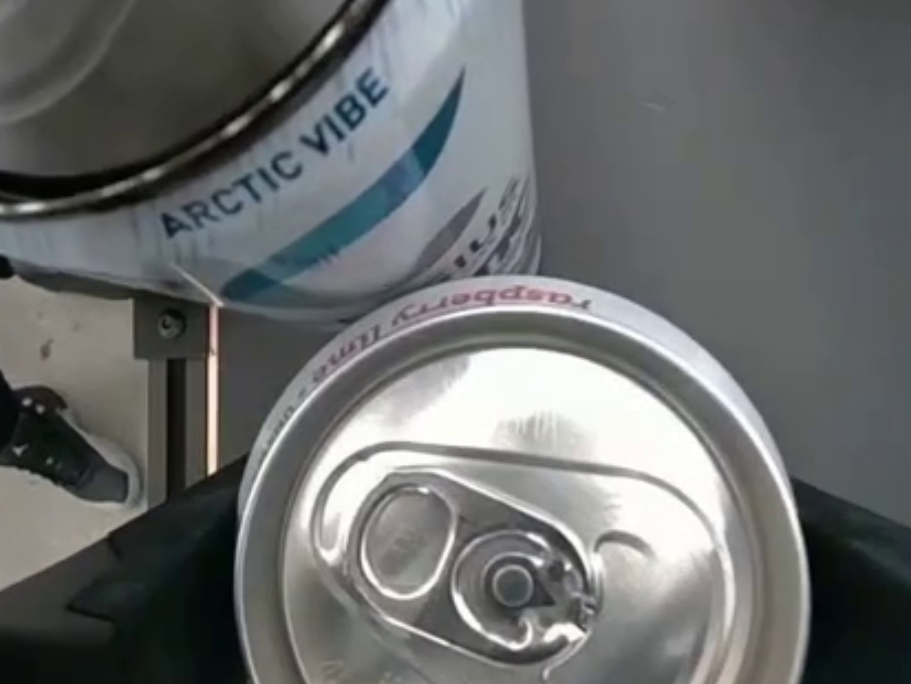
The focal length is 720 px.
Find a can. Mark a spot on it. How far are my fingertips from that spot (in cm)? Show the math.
Where the fingertips would meet: pixel (500, 475), depth ≈ 10.9 cm
Can: pixel (523, 579), depth ≈ 7.0 cm
Ahead = object depth − fingertip depth = 7.0 − 10.9 = -3.9 cm
Right of the fingertips ≈ -0.1 cm
Down from the fingertips ≈ 0.4 cm
Distance = √(ahead² + right² + down²) = √((-3.9)² + (-0.1)² + 0.4²) = 3.9 cm
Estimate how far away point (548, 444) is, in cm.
7.3
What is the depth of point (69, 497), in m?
1.164
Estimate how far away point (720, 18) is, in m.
0.189
